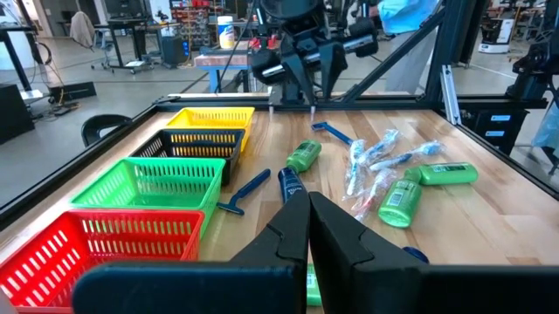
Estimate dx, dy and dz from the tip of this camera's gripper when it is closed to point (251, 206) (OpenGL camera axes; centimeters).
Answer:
(-5.0, -4.5, -27.9)

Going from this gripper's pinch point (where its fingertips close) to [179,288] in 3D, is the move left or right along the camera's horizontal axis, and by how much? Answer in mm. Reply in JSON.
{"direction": "left", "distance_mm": 23}

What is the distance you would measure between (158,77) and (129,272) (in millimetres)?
5091

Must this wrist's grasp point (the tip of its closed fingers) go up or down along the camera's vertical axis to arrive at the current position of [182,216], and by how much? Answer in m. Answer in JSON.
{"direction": "down", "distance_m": 0.039}

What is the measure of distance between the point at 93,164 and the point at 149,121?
8.73 inches

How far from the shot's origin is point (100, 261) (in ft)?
1.015

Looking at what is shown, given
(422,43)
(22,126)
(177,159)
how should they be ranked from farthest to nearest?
(22,126)
(422,43)
(177,159)

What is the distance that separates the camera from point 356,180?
1.404 feet

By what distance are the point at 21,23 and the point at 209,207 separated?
5.025 m

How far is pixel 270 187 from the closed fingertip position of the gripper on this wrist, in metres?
0.321

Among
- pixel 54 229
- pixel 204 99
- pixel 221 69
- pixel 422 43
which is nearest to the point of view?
pixel 54 229

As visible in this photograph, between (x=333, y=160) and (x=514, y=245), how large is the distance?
0.271 m

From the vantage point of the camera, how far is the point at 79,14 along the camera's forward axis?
14.282 feet

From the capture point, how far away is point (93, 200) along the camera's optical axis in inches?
13.21

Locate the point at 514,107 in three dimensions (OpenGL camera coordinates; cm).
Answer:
(59.0, 13.1, -70.7)

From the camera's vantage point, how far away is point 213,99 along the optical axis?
812 mm

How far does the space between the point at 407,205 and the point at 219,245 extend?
0.229 m

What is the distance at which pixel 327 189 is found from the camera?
1.375 ft

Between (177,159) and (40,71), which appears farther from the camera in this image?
(40,71)

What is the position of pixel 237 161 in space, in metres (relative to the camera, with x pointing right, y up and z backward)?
(-0.074, -0.004, -0.478)

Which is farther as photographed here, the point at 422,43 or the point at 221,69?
the point at 221,69

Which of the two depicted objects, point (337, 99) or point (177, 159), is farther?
point (337, 99)

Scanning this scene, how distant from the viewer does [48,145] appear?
9.134 feet

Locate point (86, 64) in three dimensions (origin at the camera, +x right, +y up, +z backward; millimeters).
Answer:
(-3410, 1658, -4898)

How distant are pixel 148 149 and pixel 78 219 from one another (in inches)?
7.05

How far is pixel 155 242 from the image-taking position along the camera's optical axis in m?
0.305

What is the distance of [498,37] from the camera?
13.547 feet
